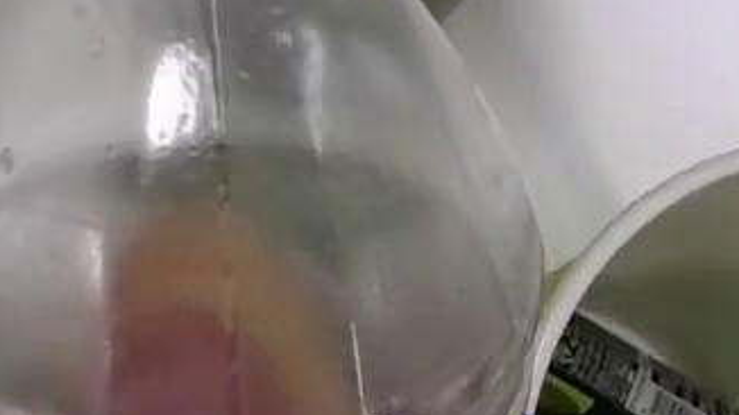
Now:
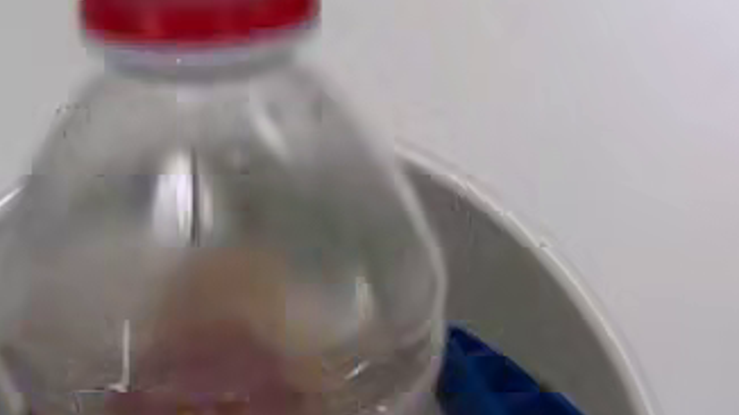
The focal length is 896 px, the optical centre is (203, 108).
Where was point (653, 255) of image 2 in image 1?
out of view
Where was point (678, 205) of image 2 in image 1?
out of view
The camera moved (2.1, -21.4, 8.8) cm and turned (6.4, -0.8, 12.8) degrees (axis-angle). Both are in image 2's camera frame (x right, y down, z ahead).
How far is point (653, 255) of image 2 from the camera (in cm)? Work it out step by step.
In image 1: out of view, so can't triangulate
Depth: about 44.7 cm
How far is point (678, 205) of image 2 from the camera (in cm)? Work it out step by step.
In image 1: out of view, so can't triangulate
Depth: about 45.6 cm
